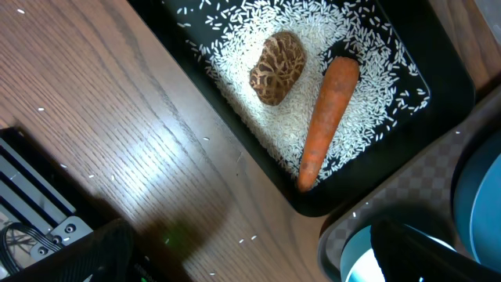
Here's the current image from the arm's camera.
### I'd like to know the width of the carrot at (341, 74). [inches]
1.0 in

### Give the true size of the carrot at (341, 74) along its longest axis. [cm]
13.4 cm

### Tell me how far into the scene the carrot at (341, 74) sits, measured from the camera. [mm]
221 mm

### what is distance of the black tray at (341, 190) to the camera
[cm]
26.1 cm

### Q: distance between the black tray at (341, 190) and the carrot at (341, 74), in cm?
11.7 cm

